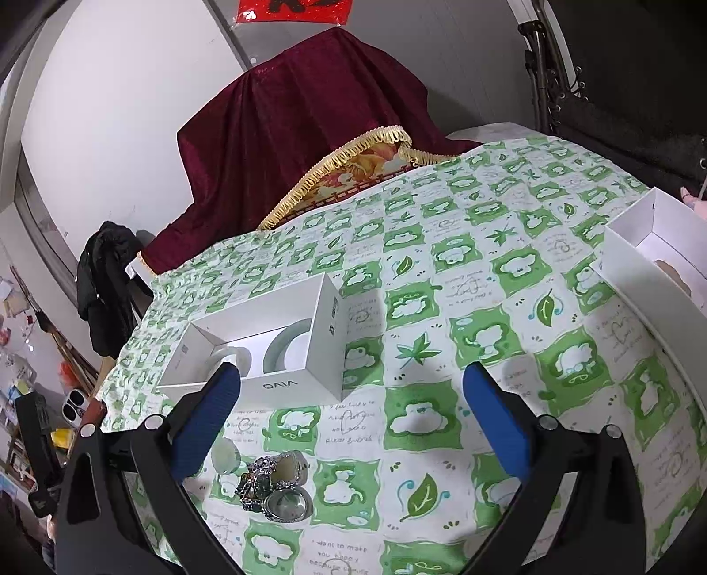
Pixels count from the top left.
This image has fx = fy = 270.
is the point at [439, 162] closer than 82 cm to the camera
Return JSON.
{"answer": true}
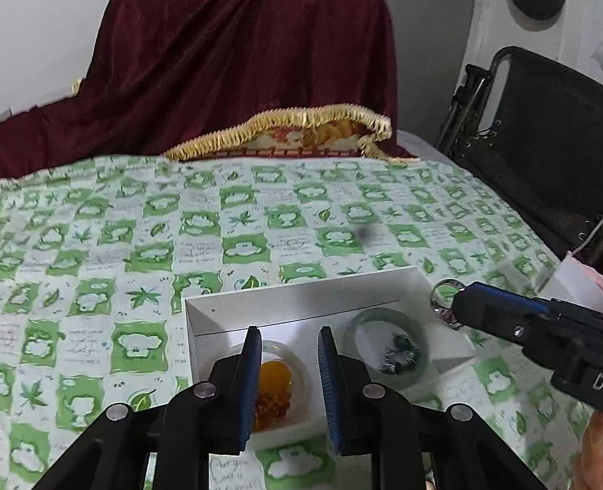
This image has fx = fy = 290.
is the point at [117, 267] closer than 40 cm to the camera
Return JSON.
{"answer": true}
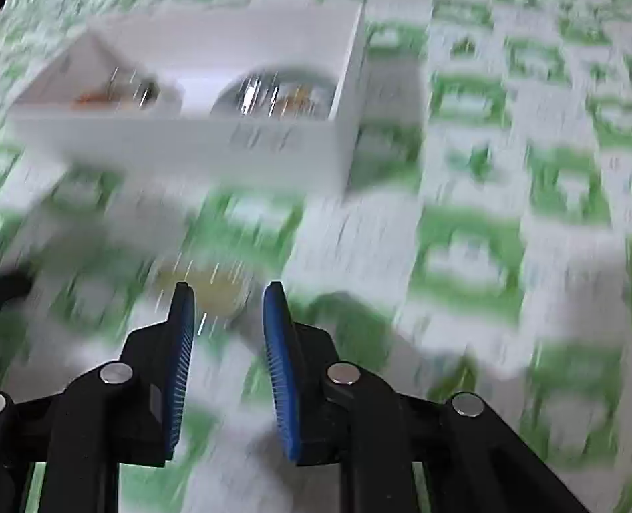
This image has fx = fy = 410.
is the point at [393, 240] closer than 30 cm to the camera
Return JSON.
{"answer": true}
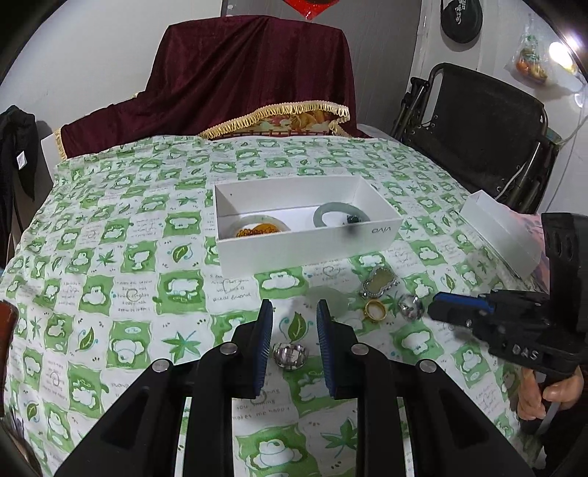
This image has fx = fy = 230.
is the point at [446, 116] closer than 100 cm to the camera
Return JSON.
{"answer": true}
